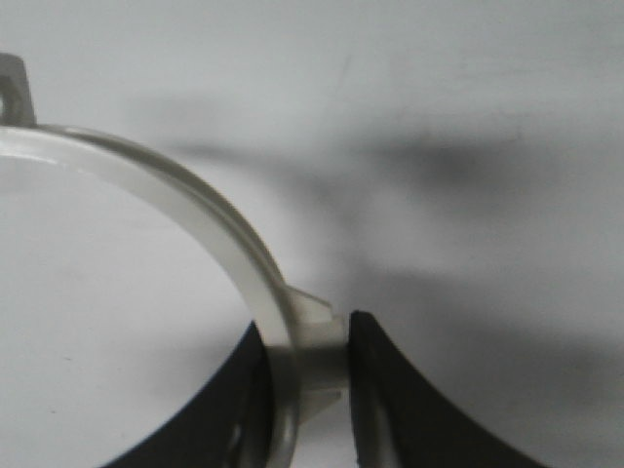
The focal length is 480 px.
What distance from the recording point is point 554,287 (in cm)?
16.7

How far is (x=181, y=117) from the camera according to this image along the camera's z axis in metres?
0.17

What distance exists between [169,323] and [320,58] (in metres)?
0.11

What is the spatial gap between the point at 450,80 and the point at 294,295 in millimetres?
101

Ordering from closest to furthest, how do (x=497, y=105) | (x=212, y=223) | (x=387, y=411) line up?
1. (x=387, y=411)
2. (x=212, y=223)
3. (x=497, y=105)

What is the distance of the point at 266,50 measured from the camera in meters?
0.17

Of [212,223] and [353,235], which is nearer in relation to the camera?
[212,223]

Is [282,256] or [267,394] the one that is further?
[282,256]

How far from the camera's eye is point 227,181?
0.17m

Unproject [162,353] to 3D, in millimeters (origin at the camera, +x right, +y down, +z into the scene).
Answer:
(-53, 47, 175)

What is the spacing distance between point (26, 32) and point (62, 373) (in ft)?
0.41

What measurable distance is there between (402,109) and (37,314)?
153 millimetres

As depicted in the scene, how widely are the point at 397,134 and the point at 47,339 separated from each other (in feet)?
0.49

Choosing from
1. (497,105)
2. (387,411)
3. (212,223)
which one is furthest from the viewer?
(497,105)

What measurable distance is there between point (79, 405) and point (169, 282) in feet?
0.20

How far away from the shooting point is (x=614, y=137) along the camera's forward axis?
0.531 ft

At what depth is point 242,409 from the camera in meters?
0.07

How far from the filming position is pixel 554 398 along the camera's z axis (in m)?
0.17

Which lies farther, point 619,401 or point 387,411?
point 619,401

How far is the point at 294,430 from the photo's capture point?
0.10 meters

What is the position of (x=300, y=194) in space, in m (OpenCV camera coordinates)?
(-0.003, -0.010, 0.169)

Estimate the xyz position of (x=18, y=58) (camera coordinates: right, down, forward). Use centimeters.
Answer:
(-6.6, -3.7, 11.0)

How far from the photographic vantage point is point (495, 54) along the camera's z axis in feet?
0.53
